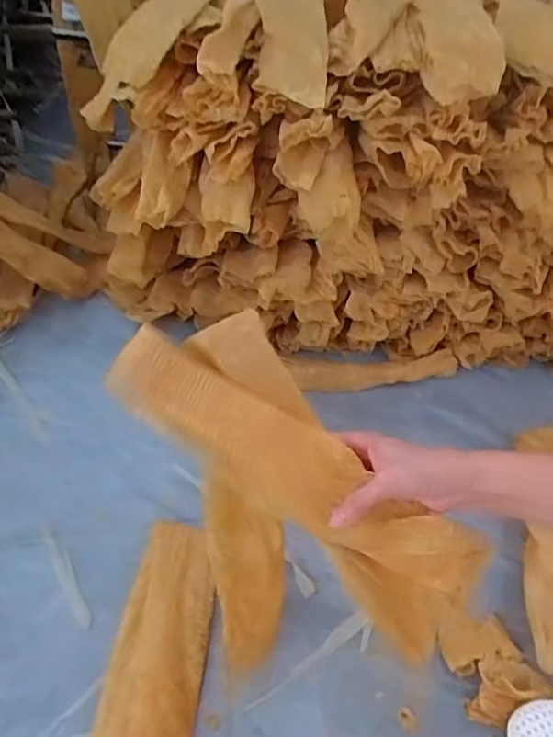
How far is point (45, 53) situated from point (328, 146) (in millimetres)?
890

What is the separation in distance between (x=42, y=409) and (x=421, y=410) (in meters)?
0.534

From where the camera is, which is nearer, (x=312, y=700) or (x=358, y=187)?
(x=312, y=700)

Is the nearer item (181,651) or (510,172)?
(181,651)

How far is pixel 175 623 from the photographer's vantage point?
1.851ft

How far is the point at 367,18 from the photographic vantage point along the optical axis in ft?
1.993

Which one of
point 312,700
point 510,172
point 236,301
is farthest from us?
point 236,301

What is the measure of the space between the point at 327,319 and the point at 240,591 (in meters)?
0.382

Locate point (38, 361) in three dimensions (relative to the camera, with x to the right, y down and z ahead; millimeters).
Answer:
(-356, -10, 809)

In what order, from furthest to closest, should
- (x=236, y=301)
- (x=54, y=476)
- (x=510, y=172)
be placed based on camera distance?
(x=236, y=301) → (x=54, y=476) → (x=510, y=172)

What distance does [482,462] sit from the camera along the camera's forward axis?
1.375 feet

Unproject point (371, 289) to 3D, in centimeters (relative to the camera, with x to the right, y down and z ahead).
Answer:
(13.5, -11.3, 76.6)

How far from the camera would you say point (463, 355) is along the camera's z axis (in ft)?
2.585

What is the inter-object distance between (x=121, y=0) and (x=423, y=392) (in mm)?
694

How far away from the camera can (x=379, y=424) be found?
74.7 centimetres

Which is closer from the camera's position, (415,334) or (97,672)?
(97,672)

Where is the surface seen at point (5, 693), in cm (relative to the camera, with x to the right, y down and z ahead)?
(-27.3, 32.8, 54.5)

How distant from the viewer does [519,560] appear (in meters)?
0.643

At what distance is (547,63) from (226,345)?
0.506 metres

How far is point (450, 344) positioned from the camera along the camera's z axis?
789mm

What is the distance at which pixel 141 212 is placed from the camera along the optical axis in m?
0.655

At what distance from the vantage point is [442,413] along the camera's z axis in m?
0.766

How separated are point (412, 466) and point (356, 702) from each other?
28.8cm
